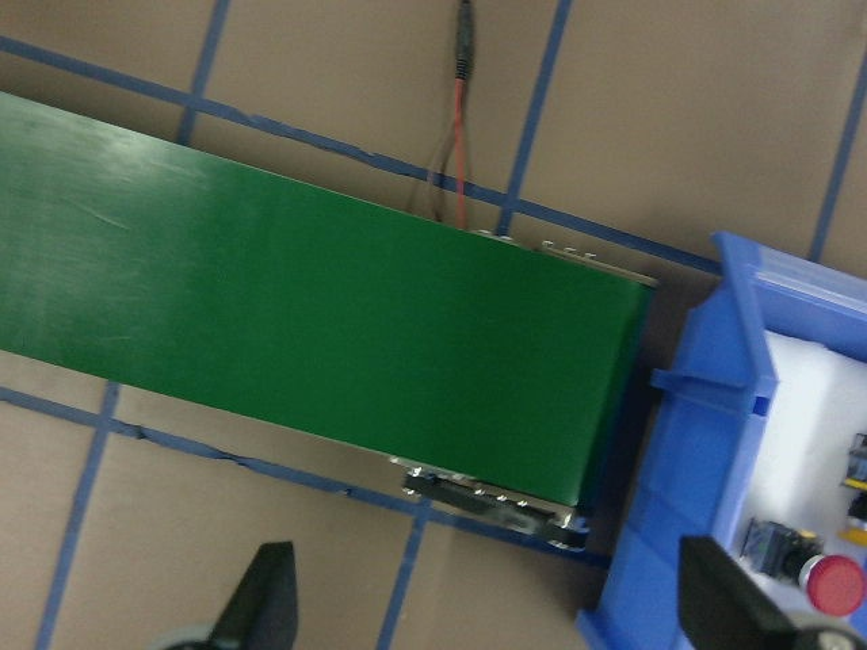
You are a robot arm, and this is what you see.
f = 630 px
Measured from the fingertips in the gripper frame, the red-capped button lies 23.1 centimetres right, 12.4 centimetres down and 21.0 centimetres forward.
